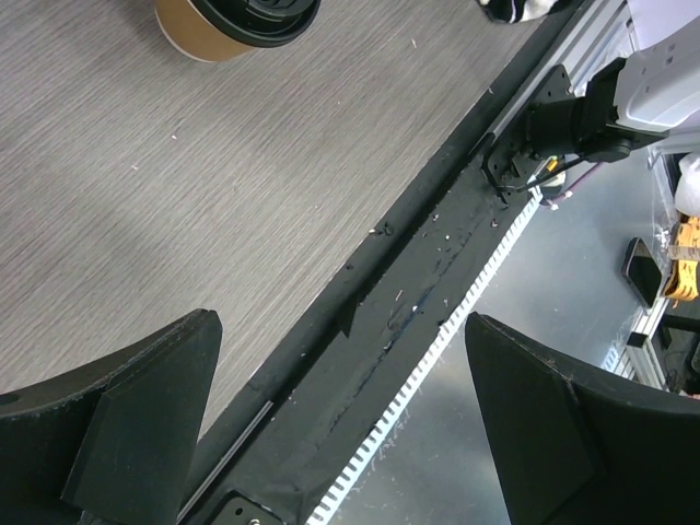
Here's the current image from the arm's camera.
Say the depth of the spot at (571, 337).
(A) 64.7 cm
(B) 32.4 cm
(A) 64.7 cm

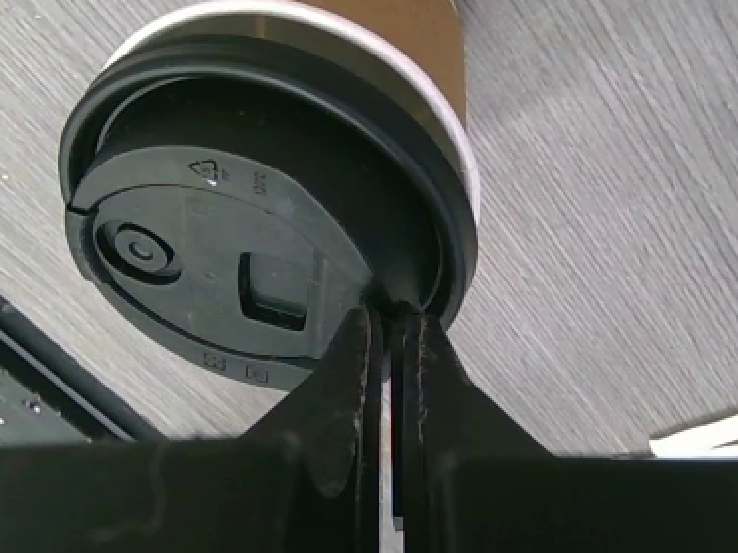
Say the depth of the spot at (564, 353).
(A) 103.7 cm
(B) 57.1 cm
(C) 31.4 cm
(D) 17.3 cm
(C) 31.4 cm

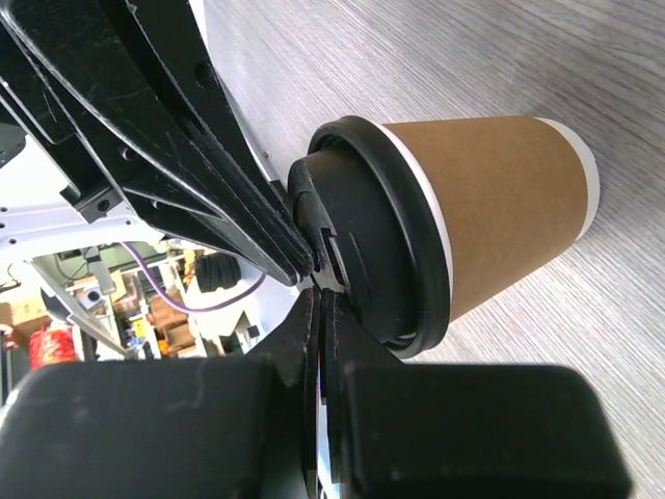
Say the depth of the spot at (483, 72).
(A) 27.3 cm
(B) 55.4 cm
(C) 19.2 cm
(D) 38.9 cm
(C) 19.2 cm

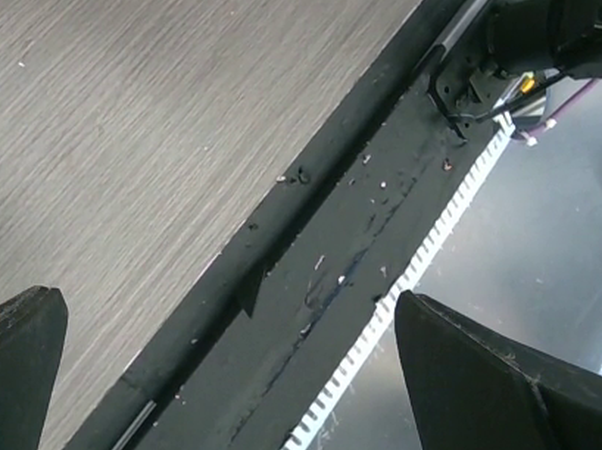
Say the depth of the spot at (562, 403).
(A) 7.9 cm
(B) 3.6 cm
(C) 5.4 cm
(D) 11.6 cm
(A) 7.9 cm

